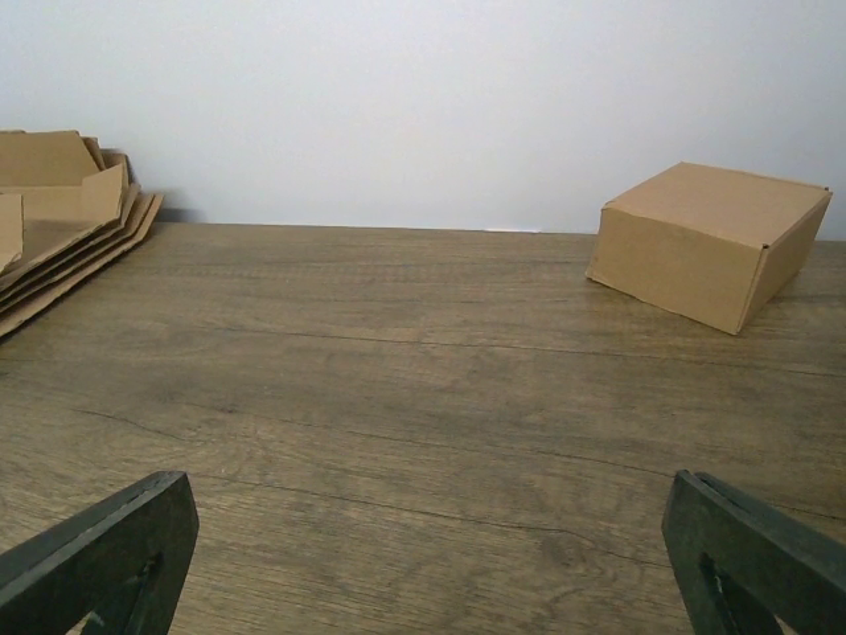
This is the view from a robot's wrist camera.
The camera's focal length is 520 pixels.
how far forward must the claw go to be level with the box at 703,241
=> 22.4 cm
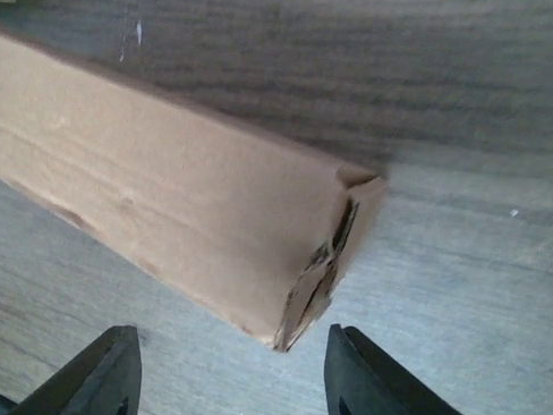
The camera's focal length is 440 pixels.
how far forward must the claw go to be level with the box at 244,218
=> 3.9 cm
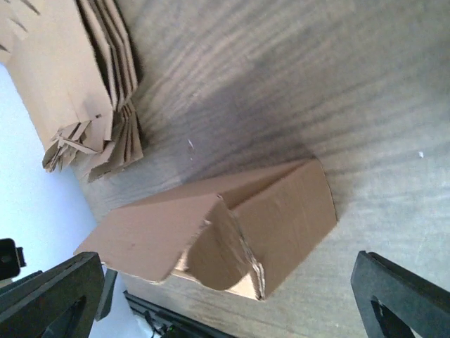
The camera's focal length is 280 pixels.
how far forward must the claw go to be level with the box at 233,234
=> 3.7 cm
